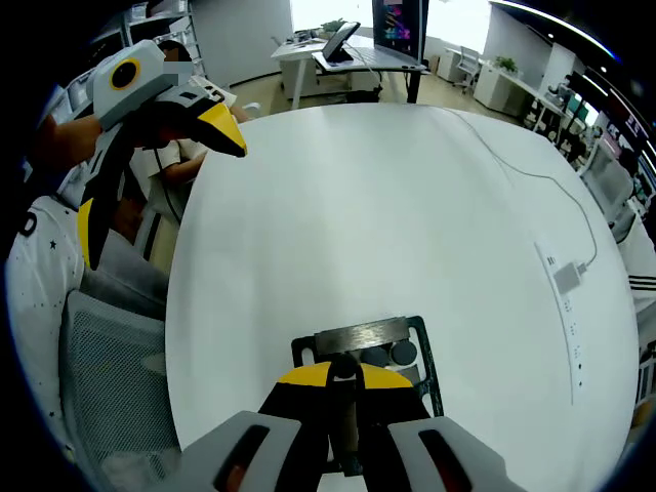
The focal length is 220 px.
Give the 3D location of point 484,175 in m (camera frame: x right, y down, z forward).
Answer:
(0.275, -0.159, 0.320)

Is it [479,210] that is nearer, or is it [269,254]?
[269,254]

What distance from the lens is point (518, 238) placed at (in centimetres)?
26.0

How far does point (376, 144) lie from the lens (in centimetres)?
35.3

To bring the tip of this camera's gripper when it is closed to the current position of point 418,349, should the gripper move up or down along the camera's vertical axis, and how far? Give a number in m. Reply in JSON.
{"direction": "down", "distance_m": 0.030}

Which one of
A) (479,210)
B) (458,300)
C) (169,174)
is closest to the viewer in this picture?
(458,300)

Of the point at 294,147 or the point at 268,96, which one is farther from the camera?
the point at 268,96

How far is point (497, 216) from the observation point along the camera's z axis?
27.8 centimetres

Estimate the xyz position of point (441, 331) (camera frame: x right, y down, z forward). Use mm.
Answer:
(112, 78, 209)

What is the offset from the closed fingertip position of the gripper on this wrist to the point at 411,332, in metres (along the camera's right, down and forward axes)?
(0.073, 0.014, 0.085)

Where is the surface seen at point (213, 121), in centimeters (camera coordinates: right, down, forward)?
(-7.6, -8.5, 9.6)

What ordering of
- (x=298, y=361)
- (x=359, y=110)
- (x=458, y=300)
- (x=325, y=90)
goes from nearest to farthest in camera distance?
1. (x=298, y=361)
2. (x=458, y=300)
3. (x=359, y=110)
4. (x=325, y=90)

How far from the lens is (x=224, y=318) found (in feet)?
0.727

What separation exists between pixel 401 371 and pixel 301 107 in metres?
2.620

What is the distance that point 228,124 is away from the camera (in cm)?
10.0

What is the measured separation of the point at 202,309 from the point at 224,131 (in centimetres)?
21.2

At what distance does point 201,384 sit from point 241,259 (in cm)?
16.5

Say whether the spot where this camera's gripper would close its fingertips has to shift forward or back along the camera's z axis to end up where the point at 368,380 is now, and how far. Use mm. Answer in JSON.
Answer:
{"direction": "back", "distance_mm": 38}

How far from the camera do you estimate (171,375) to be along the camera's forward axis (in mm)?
185

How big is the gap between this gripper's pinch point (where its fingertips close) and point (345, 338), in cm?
4.3

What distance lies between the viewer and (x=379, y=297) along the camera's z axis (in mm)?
230

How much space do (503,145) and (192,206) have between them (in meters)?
0.717

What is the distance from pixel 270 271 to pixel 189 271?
0.413 feet

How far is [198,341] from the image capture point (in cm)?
20.8

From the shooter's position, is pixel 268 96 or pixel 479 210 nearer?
pixel 479 210

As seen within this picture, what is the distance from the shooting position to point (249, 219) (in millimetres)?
282

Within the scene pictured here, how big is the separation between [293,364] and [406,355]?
0.383 feet
